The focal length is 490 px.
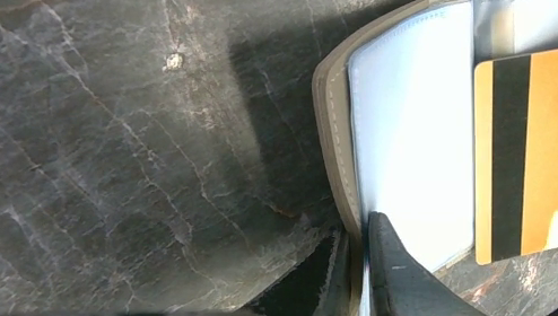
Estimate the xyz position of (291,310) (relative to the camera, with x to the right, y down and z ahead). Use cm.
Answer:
(0.2, 2.5, 7.9)

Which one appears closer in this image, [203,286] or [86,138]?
[86,138]

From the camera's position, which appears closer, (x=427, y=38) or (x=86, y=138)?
(x=86, y=138)

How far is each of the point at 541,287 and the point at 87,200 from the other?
21.6cm

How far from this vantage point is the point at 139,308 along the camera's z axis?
12.9cm

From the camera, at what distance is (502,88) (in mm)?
149

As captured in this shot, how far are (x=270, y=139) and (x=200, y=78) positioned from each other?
0.025m

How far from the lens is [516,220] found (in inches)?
6.85

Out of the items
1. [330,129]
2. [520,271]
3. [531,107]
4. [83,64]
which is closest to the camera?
[83,64]

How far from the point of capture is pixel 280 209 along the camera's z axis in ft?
0.460

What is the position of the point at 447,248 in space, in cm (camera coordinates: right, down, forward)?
(6.1, 3.3, 17.0)

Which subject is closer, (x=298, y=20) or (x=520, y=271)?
(x=298, y=20)

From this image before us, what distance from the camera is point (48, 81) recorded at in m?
0.105

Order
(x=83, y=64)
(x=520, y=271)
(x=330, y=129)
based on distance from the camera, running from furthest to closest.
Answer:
(x=520, y=271) > (x=330, y=129) > (x=83, y=64)

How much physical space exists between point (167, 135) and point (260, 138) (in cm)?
2.4

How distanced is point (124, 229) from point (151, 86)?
3.4cm

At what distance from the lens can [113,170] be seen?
0.116 m

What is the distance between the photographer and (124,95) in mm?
113

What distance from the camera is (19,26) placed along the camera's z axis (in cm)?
10.1

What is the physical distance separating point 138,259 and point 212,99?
43mm

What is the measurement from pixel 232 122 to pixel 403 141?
0.169ft

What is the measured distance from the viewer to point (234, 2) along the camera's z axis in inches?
4.61

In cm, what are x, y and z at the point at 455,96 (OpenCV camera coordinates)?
(5.6, -2.0, 14.8)
